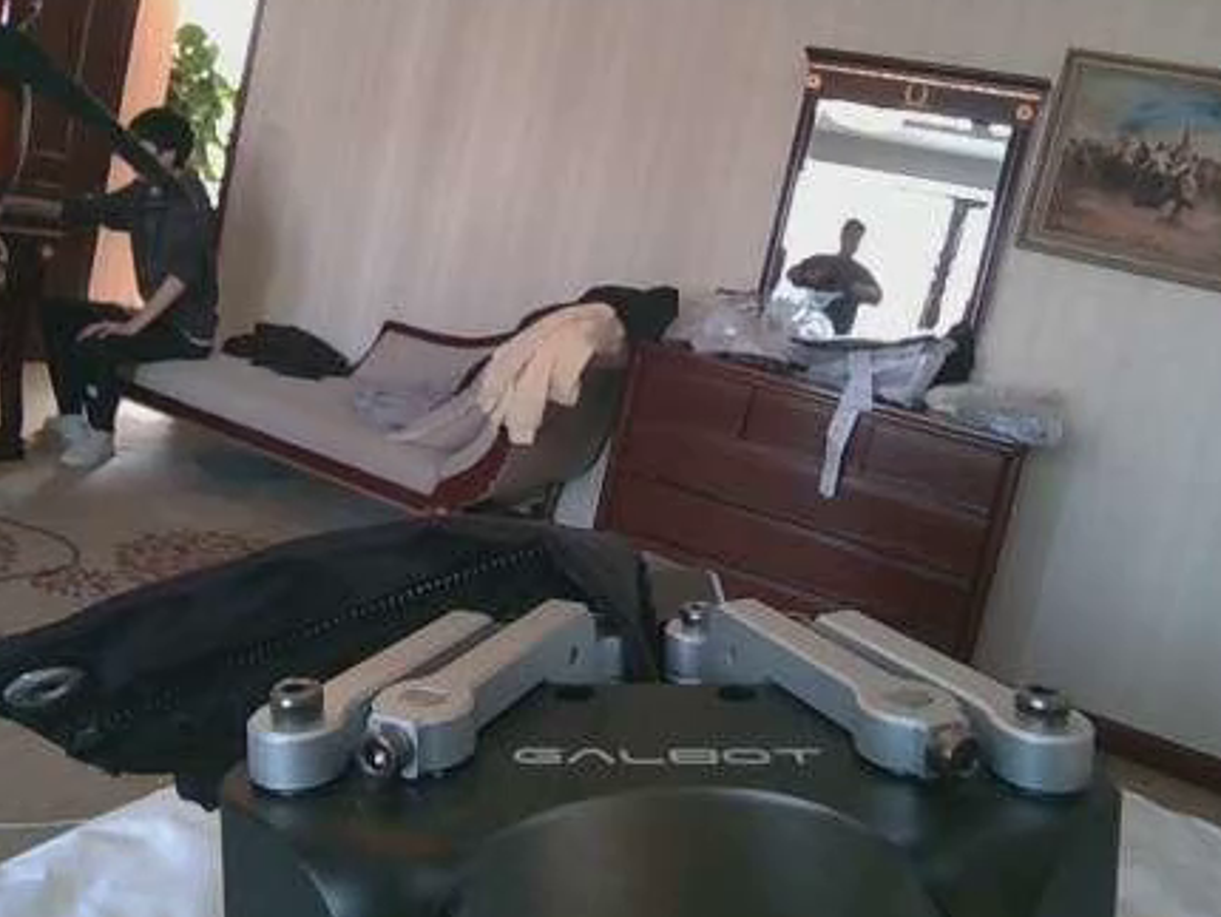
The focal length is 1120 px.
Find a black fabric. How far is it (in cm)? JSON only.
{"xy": [282, 350], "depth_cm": 437.1}
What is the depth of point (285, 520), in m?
3.704
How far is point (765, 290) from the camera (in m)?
3.717
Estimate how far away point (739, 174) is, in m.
3.810
